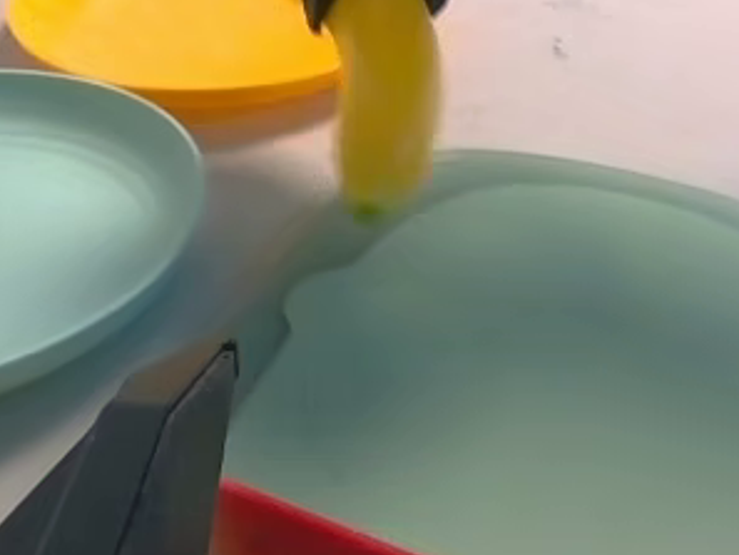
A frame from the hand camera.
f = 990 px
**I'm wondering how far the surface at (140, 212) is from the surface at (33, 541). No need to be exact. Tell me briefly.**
Roughly 0.30 m in a straight line.

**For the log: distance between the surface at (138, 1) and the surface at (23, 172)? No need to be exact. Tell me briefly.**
Just about 0.15 m.

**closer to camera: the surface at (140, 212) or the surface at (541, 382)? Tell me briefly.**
The surface at (541, 382) is nearer.

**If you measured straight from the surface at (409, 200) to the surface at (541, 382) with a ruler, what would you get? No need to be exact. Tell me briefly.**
Around 0.10 m.

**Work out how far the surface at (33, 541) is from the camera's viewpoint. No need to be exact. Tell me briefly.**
The surface at (33, 541) sits about 0.09 m away.

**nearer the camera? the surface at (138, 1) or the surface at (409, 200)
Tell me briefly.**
The surface at (409, 200) is nearer the lens.

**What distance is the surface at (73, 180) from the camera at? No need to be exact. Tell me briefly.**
Estimated at 0.39 m.

